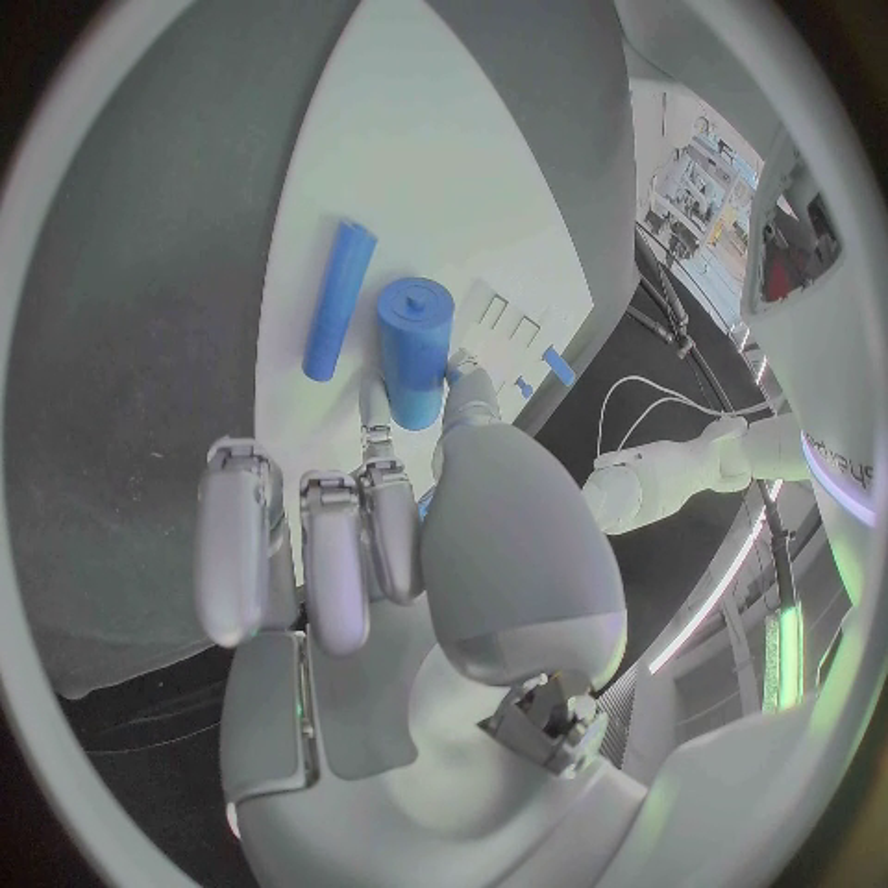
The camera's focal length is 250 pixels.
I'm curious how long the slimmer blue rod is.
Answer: 5.1 cm.
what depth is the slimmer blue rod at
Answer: 7.7 cm.
